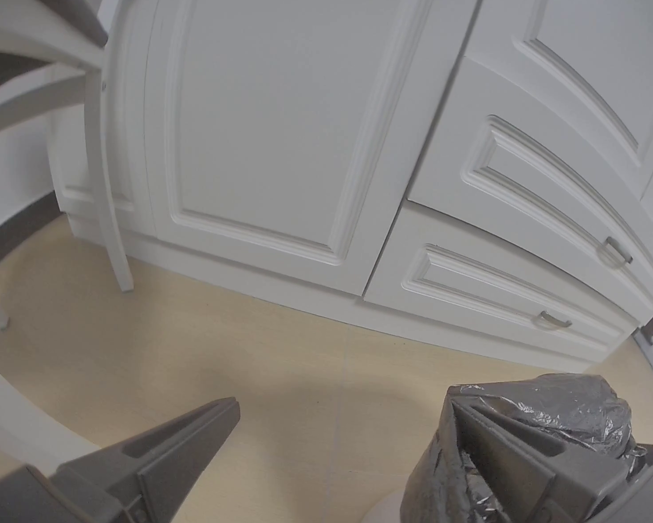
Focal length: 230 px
1. I'd like to know how much farther the spot at <269, 271> is than the spot at <492, 197> from where the camera is.
approx. 14.5 cm
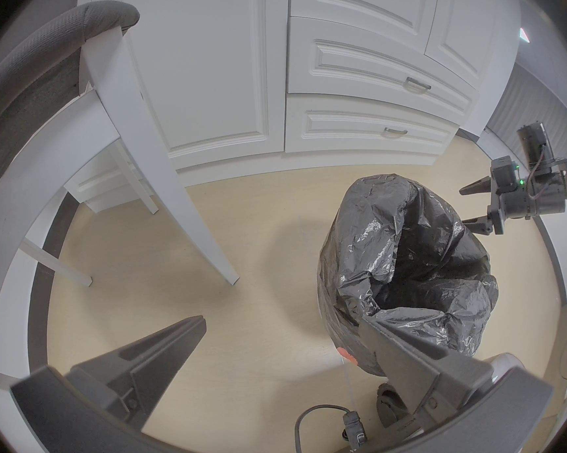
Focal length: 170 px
2. I'd like to know how much farther the spot at <337, 106> is than the spot at <305, 320> from where the camera is.
approx. 8.0 cm
